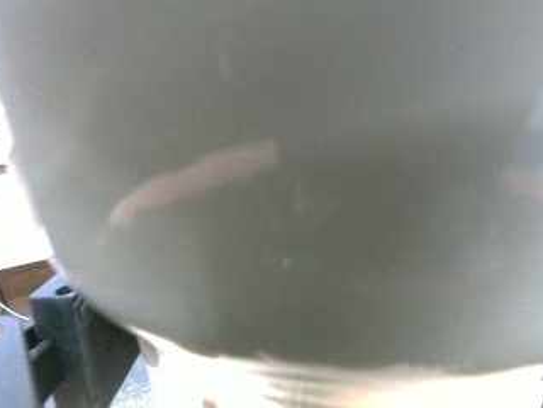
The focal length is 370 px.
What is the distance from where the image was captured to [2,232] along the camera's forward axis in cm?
123.7

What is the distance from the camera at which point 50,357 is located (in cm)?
7.8

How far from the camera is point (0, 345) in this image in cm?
7.3

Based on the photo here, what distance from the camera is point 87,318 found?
79 mm

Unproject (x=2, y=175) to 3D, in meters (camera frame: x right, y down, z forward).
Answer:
(-0.828, -0.086, 1.180)

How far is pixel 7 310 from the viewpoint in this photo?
1.587 m

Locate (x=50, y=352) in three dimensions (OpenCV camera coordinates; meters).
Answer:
(-0.046, 0.031, 0.078)

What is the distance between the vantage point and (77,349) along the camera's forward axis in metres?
0.079

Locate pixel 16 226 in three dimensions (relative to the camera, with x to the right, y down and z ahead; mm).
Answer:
(-833, 75, 1248)

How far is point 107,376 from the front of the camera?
0.277 ft

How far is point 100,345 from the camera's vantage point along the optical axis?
3.26 inches

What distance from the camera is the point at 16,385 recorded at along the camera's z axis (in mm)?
64
